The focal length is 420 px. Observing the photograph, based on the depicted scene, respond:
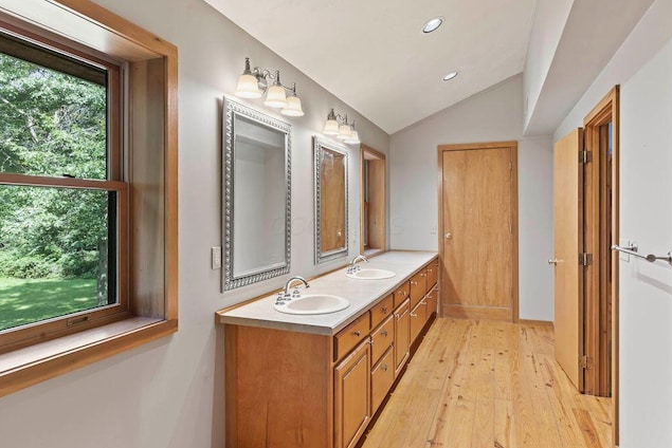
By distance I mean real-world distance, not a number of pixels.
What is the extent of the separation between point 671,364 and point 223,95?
2.14 m

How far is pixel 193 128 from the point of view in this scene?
6.09ft

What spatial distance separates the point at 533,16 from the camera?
3.17m

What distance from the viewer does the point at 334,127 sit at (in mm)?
3148

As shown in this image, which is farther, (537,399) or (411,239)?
(411,239)

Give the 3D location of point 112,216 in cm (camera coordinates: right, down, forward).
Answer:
(-88, -3, 166)

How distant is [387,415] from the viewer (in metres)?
2.63

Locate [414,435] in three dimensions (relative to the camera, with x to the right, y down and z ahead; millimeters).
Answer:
(445, 1204, 2392)

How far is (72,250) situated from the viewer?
4.98ft

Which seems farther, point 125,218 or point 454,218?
point 454,218

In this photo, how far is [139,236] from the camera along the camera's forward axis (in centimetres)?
170

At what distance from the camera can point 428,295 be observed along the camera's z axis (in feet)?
14.1

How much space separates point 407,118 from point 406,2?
2.37m

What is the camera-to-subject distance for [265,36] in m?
2.29

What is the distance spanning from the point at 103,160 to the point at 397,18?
188 centimetres

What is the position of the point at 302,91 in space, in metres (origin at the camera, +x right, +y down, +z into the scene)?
(-0.23, -0.90, 2.85)

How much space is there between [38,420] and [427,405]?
2.20 meters

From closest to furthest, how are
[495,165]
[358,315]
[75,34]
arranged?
[75,34] < [358,315] < [495,165]

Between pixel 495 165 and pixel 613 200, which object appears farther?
pixel 495 165

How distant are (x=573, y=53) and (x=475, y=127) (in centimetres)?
271

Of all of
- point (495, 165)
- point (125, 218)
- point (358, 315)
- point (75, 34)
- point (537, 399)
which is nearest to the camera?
point (75, 34)

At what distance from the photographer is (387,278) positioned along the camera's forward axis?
3.05m

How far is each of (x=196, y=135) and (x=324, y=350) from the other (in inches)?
43.7
